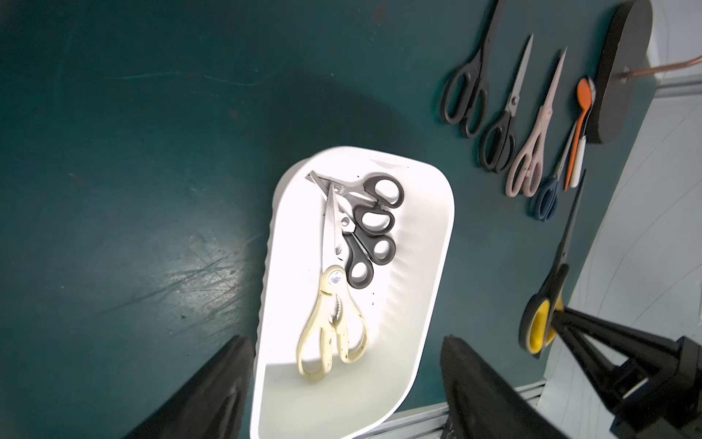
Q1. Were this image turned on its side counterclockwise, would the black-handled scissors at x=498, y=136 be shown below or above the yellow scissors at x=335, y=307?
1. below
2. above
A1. 2.

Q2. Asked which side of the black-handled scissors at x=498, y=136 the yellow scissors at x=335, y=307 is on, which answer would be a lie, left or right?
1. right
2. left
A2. 1.

